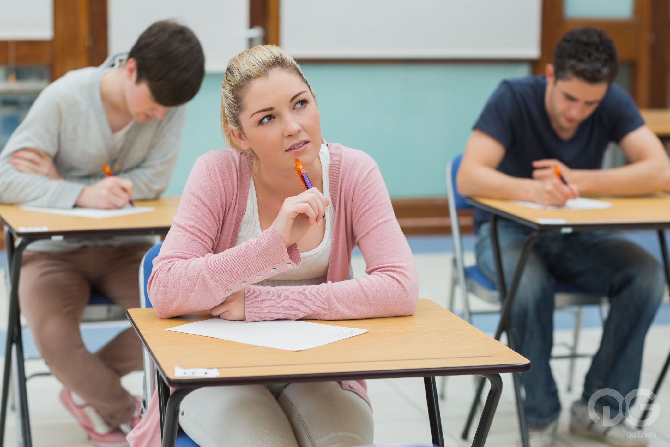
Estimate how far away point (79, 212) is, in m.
4.221
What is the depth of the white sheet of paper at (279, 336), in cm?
242.1
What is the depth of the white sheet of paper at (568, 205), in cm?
450.9
